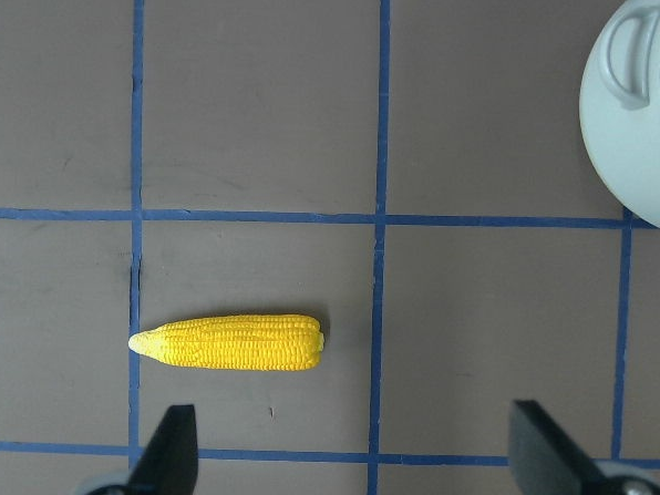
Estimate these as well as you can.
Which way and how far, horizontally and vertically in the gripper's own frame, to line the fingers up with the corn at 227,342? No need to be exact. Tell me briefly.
Go 0.09 m to the left and 0.08 m down.

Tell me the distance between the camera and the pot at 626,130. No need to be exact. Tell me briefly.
0.40 m or so.

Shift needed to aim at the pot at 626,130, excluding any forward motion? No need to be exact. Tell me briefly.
Slide 0.24 m to the right and 0.11 m up.

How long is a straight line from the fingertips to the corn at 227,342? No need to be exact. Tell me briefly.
0.32 m away.

